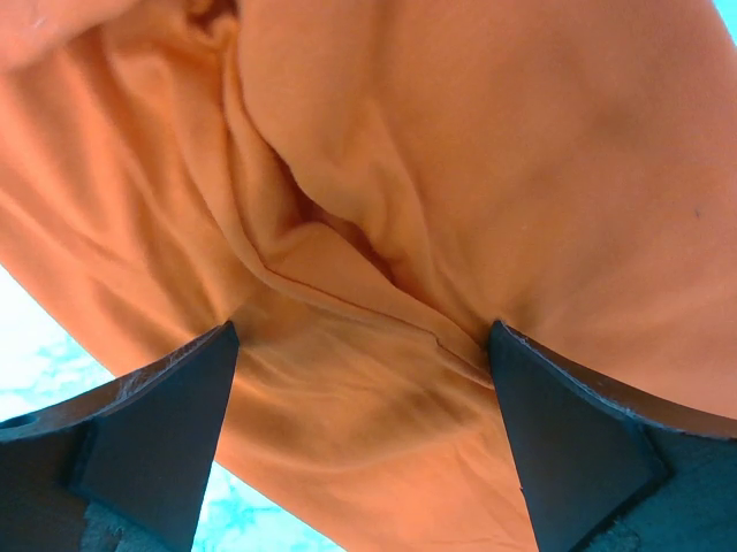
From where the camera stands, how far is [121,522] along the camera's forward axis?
82 mm

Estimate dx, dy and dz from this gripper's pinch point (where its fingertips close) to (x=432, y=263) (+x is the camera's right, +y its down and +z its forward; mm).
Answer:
(22, -25, -15)

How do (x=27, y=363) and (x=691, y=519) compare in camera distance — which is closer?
(x=691, y=519)

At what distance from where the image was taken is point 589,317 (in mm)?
141

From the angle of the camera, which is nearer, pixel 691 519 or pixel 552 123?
pixel 691 519

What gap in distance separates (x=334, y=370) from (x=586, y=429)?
3.23 inches

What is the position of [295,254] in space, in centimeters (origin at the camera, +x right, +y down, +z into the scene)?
(-2.1, -0.7, 13.3)

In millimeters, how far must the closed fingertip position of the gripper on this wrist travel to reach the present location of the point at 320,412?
33

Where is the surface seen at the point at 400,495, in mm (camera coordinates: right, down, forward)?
(14, 89, 182)

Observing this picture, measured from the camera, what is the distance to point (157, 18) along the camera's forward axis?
110mm

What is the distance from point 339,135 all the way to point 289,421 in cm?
10.2

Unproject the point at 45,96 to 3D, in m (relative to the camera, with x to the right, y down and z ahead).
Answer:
(-0.085, -0.048, 0.118)

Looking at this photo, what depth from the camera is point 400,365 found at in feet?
0.484

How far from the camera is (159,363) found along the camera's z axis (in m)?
0.111

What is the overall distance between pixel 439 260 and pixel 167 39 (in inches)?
3.68

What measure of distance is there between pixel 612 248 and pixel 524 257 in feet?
0.085

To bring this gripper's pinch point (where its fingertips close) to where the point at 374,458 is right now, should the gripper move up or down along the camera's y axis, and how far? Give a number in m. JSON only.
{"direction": "down", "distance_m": 0.047}

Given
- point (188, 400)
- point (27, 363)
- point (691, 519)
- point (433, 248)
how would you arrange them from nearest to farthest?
point (691, 519) → point (188, 400) → point (433, 248) → point (27, 363)

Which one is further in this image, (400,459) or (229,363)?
(400,459)

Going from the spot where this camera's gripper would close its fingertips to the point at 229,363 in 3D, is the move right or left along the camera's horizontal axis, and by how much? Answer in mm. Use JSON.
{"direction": "left", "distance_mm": 42}

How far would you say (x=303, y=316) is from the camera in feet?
0.466

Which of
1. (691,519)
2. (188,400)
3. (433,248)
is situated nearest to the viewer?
(691,519)

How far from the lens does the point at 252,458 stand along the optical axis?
0.170 meters

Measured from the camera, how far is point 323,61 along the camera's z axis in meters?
0.107

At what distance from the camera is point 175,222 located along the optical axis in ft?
0.433

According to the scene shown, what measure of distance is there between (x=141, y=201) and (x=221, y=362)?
0.174 feet

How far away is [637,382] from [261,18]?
0.157m
